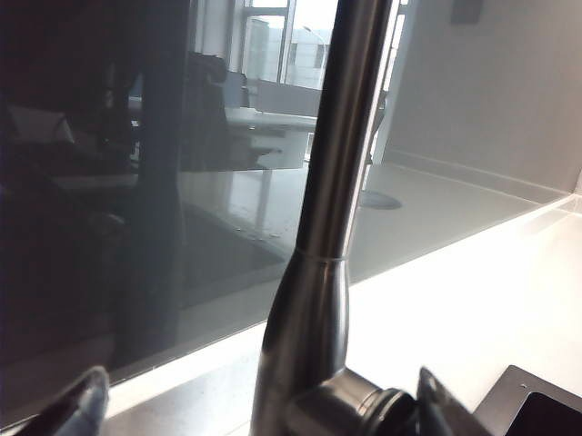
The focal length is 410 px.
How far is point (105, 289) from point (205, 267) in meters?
0.058

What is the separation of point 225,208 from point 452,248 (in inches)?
15.59

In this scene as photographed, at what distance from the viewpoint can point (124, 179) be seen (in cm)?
19.6

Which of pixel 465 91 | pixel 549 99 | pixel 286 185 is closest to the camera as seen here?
pixel 286 185

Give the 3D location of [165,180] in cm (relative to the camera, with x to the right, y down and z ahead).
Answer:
(-6.8, -2.0, 21.1)

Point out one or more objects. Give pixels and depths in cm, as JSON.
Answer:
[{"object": "lever handle", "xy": [364, 409], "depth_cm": 16.8}]

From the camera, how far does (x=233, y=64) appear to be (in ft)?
0.723

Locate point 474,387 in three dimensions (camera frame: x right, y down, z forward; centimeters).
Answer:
(14.7, 14.1, 34.8)

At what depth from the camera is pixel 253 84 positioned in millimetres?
234

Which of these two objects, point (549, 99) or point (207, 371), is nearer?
point (207, 371)

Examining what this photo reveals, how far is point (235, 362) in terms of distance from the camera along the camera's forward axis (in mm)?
254

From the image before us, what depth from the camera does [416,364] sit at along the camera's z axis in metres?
0.367

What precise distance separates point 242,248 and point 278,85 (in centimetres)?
10.4

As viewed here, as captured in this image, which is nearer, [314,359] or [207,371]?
[314,359]

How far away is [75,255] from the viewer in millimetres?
191

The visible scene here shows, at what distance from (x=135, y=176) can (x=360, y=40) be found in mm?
121

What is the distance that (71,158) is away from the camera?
177 mm

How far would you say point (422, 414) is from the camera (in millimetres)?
88
